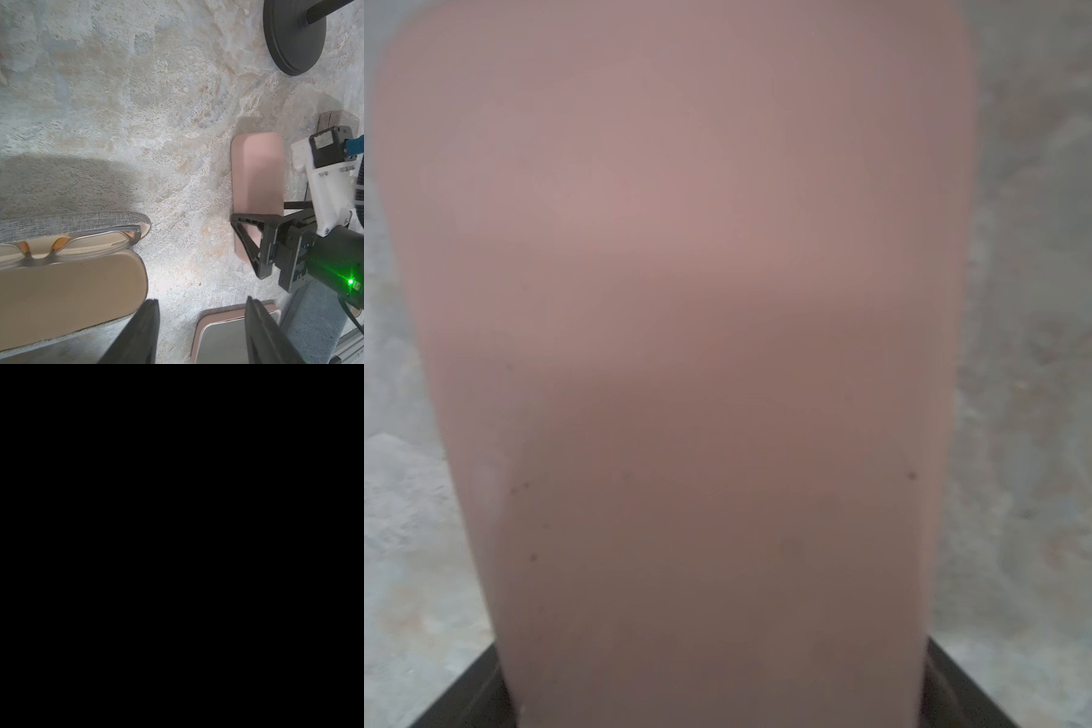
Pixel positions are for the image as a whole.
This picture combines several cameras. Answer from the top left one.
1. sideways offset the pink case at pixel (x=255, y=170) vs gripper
Right 2.5 inches.
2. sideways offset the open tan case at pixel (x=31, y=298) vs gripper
Left 5.3 inches.
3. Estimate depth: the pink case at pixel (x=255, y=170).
9.5 inches.
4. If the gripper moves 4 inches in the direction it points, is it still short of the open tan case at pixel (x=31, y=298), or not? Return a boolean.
False
